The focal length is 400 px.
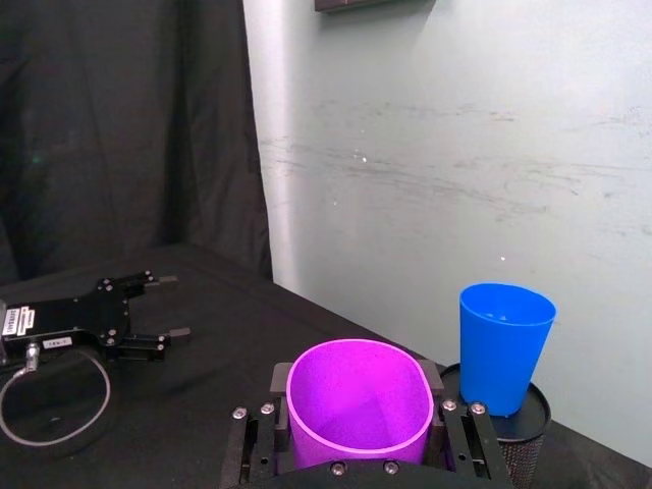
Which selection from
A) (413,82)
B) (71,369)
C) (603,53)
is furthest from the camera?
(413,82)

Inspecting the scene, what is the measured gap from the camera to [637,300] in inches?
23.15

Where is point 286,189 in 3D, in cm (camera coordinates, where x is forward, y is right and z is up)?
(108.1, -10.4, 14.9)

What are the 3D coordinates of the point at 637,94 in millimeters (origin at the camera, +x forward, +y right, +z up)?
(527, 413, 200)

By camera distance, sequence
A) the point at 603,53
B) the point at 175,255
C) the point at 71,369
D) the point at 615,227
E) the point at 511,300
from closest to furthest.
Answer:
the point at 511,300
the point at 71,369
the point at 603,53
the point at 615,227
the point at 175,255

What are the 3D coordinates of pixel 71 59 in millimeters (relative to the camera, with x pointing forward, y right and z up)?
(705, -450, 330)

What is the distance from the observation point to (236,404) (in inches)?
16.93

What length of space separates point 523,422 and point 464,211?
1.674 feet

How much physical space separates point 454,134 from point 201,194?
1.907 feet

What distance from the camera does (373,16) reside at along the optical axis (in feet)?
2.516

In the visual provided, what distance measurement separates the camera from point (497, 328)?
0.257 meters

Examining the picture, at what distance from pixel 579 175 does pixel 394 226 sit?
0.358 m

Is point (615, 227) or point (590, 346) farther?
point (590, 346)

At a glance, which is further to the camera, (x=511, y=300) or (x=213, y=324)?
(x=213, y=324)

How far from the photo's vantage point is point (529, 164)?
0.642 meters

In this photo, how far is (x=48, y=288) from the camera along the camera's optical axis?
2.278 feet

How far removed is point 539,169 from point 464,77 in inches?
7.86

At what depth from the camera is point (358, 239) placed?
0.948m

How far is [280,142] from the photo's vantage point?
1045 mm

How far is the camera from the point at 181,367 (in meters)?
0.489

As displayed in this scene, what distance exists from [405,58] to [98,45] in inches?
22.12

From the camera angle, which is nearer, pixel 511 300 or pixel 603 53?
pixel 511 300

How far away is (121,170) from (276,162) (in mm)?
401
